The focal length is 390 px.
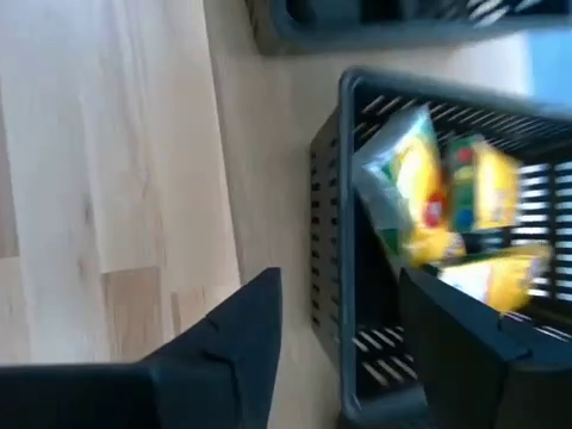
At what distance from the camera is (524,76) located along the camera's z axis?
0.771 feet

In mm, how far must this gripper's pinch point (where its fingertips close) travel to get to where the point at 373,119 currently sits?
63

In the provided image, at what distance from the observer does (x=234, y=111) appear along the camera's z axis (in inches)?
6.19

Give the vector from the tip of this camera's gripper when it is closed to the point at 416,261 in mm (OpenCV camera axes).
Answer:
(33, 0, 39)

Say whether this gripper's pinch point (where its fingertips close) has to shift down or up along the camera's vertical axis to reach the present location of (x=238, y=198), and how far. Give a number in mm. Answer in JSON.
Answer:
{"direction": "up", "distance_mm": 25}

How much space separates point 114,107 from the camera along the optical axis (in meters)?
0.276

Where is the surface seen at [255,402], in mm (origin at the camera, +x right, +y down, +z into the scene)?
(-6, 35, 73)

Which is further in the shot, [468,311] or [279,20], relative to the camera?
[279,20]

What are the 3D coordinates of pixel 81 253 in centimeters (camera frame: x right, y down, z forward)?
(-13.6, 2.6, 26.8)

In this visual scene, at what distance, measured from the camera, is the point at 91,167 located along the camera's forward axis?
27.0 cm

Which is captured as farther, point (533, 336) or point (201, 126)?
point (201, 126)

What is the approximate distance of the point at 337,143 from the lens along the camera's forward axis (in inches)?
4.90

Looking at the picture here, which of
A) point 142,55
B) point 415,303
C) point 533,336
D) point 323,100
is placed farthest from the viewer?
point 142,55

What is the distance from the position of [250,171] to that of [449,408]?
11.2 cm

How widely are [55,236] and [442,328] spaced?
0.260 metres

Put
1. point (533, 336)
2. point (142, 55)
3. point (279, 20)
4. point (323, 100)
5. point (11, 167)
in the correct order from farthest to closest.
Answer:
point (142, 55), point (11, 167), point (323, 100), point (279, 20), point (533, 336)

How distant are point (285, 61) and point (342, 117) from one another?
0.199 ft

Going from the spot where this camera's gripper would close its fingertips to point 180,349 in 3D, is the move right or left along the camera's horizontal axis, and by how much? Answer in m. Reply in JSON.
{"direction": "left", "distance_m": 0.035}

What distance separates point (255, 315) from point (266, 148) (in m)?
0.098

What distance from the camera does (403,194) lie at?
0.436 feet

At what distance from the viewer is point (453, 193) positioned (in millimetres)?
143

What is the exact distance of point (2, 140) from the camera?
0.830 ft

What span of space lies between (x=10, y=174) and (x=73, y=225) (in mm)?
48

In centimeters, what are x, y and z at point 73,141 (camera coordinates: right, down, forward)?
(-14.2, -4.9, 26.7)

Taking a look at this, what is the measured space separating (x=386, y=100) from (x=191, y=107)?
200 millimetres

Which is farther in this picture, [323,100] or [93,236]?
[93,236]

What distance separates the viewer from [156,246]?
0.285 meters
